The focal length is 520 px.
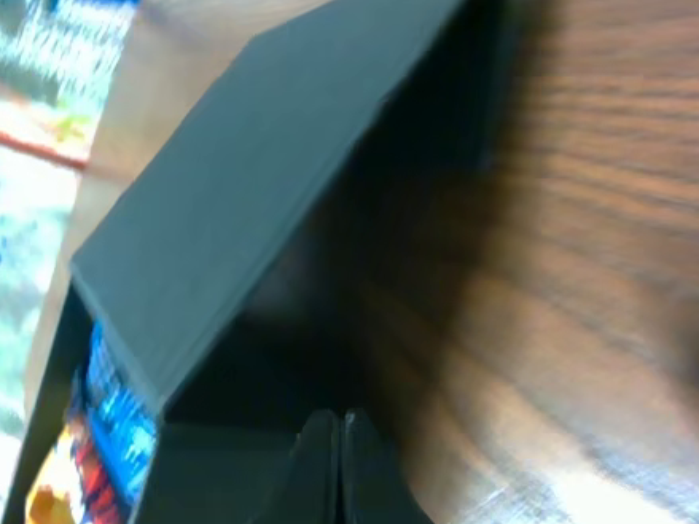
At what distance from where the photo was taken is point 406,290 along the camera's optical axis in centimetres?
18.6

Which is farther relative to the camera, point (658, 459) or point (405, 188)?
point (405, 188)

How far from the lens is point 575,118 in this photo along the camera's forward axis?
146mm

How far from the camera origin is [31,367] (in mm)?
947

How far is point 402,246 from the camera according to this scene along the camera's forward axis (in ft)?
0.632

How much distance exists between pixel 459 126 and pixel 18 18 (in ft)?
3.057

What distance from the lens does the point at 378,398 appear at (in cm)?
18.5

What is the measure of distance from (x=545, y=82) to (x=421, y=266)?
0.070m

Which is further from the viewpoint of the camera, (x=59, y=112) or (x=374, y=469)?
(x=59, y=112)

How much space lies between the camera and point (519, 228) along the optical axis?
0.153m

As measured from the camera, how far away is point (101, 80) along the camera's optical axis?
2.978 ft

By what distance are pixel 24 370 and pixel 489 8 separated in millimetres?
1116

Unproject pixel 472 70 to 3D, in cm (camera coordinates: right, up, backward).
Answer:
(4.3, 6.8, -18.4)

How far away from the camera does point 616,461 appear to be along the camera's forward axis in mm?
117

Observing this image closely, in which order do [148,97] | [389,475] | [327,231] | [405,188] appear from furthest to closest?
[148,97] > [327,231] > [405,188] > [389,475]

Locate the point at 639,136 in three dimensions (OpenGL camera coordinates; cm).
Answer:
(7.2, 3.1, -13.0)

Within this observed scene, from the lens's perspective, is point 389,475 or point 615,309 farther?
point 615,309

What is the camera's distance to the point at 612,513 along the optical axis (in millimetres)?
116

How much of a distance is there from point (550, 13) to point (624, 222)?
0.075 metres

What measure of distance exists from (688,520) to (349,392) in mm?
115

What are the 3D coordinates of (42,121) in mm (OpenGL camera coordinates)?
(-540, 246, -883)

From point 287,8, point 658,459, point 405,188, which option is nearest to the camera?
point 658,459

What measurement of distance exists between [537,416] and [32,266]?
1.042 meters
